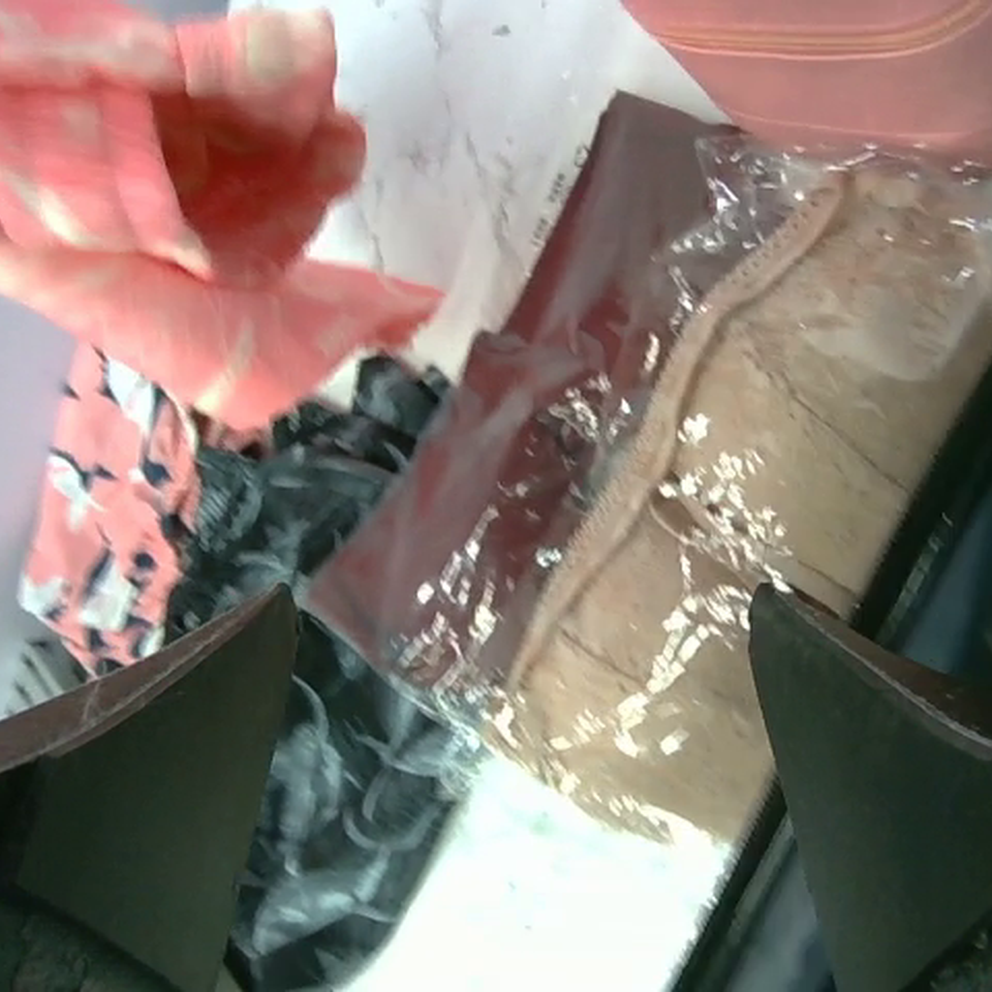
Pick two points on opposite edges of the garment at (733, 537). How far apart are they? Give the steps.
Physical span ≈ 26.0 cm
Endpoints: (592, 810), (920, 178)
Span in the image = sqrt((920 - 592)^2 + (810 - 178)^2) = 712 px
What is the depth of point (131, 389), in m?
0.609
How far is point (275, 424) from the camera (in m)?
0.493
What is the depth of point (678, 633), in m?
0.294
